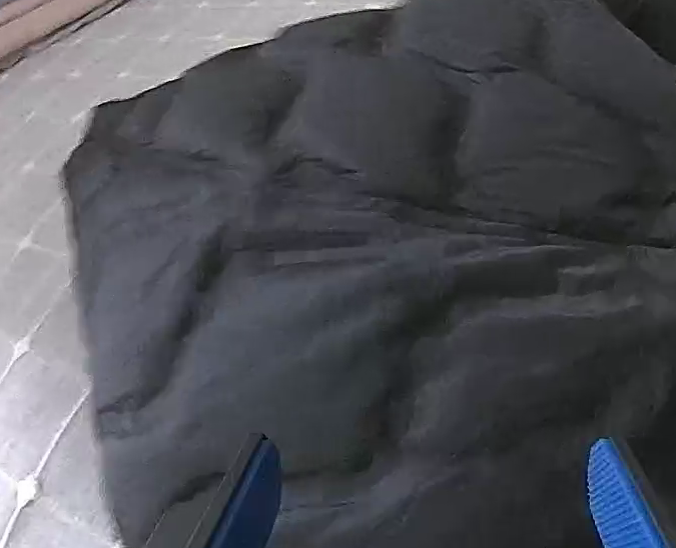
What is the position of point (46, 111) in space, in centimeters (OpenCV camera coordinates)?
(-30.4, -16.6, 57.5)

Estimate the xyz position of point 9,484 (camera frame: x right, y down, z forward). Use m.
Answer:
(-0.176, 0.106, 0.280)

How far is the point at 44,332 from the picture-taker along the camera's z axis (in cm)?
35.3

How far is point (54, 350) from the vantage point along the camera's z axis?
1.116 ft

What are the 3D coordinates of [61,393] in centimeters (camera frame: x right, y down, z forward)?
(-15.5, 6.4, 31.6)

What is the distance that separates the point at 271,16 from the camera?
25.13 inches

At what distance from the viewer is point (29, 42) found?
0.659 metres

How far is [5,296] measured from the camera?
1.257 ft

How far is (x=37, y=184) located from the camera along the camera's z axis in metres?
0.481

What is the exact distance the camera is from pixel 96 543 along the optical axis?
9.90 inches

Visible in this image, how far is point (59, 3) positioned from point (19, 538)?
0.646 meters

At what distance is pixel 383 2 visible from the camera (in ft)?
2.059

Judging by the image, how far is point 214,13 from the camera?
669 millimetres
